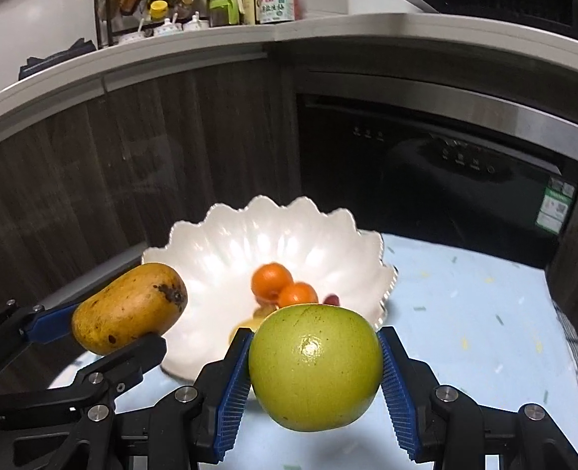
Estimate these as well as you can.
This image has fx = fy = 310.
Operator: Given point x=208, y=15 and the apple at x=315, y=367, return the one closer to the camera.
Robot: The apple at x=315, y=367
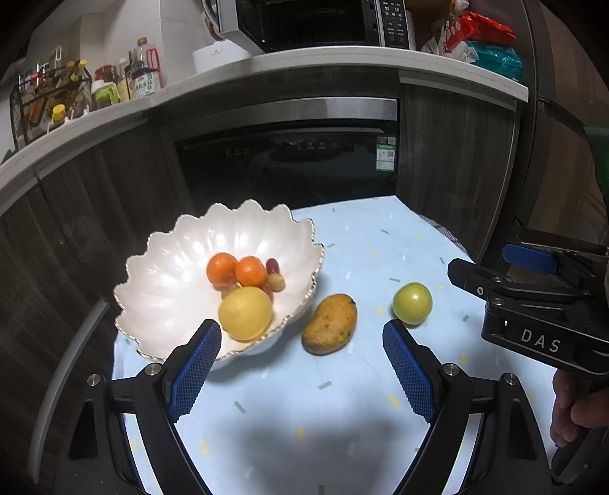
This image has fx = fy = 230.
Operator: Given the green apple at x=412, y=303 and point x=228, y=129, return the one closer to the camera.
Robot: The green apple at x=412, y=303
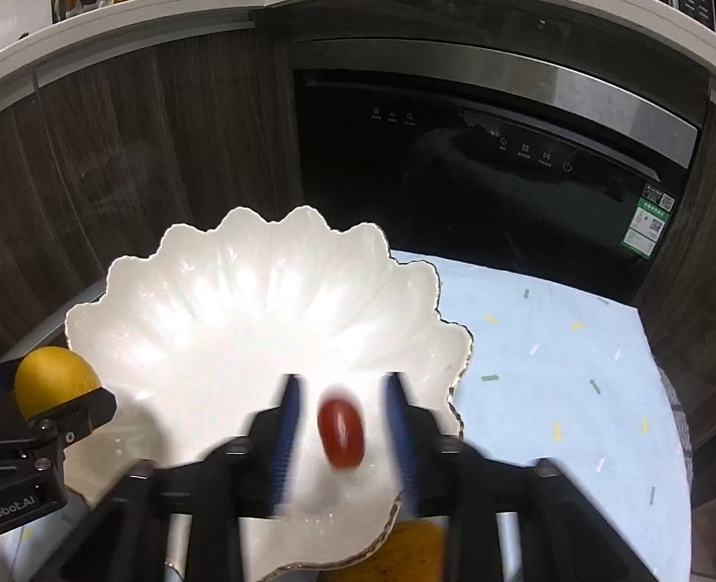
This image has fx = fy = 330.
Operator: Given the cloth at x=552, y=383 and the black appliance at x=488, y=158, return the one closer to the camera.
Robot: The cloth
